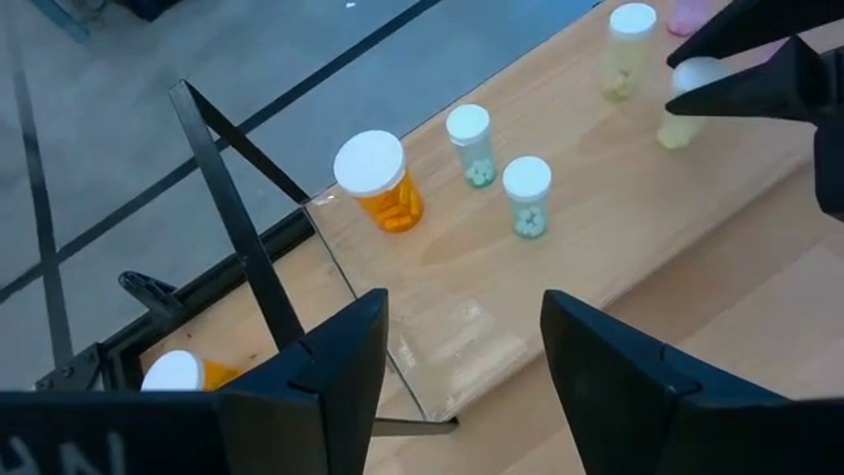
Is pulling the yellowish bottle at (625, 54) to the left in the photo a way to move it away from the orange medicine bottle at (371, 162)?
Answer:
No
Knock the orange medicine bottle at (371, 162) into the yellowish bottle at (625, 54): which way does the yellowish bottle at (625, 54) go on camera, left or right?
Answer:
Right
